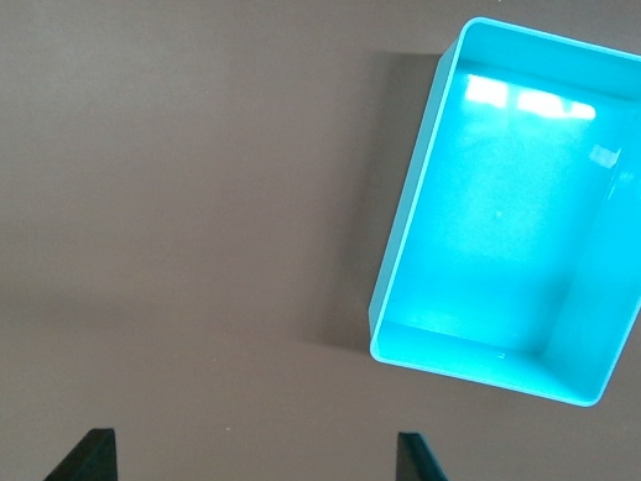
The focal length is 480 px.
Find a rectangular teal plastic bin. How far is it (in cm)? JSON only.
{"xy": [541, 202], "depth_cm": 52.8}
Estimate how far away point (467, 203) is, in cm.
53.2
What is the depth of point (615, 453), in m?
0.604
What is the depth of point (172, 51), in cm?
50.3
